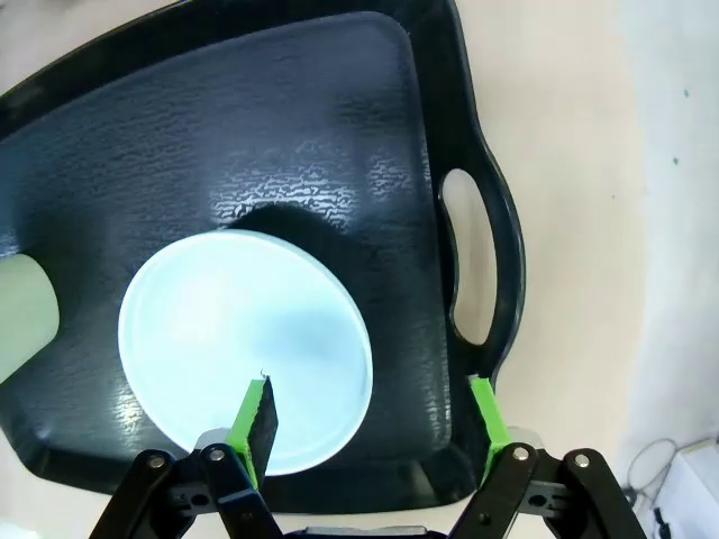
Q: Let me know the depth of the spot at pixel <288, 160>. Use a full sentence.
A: From where the picture was taken, the spot at pixel <288, 160> is about 0.187 m away.
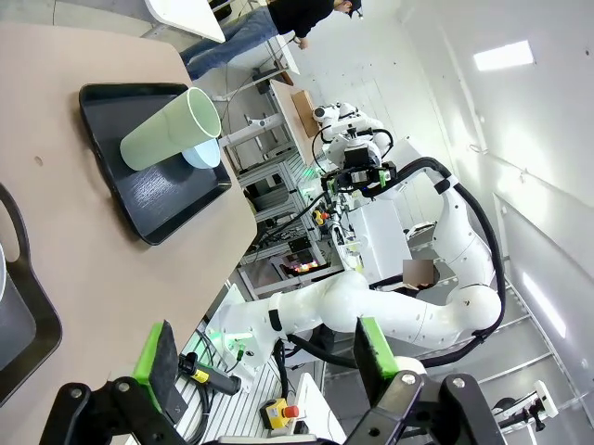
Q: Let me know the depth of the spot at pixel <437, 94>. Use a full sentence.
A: From where the picture was taken, the spot at pixel <437, 94> is about 4.300 m away.
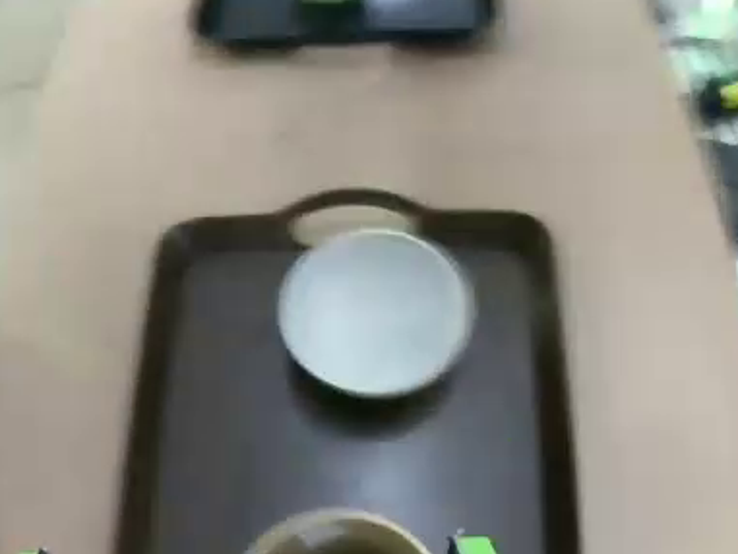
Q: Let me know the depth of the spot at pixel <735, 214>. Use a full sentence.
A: From where the picture was taken, the spot at pixel <735, 214> is about 0.690 m away.
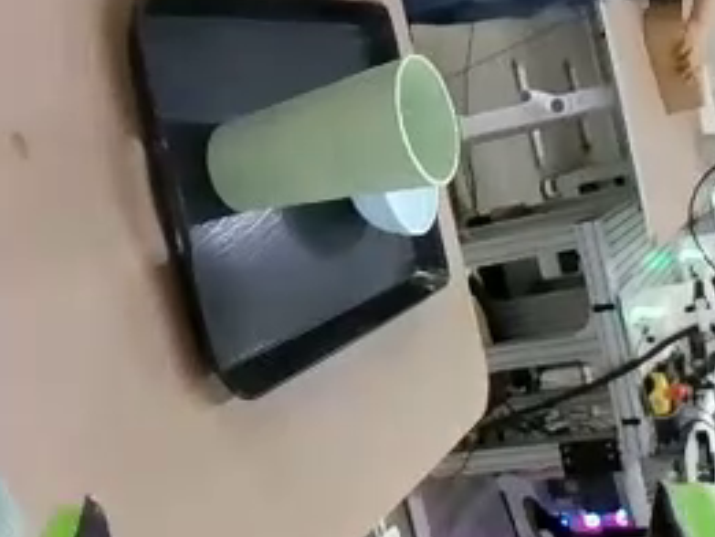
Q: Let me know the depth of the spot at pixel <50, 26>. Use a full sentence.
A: From where the picture was taken, the spot at pixel <50, 26> is about 0.575 m away.
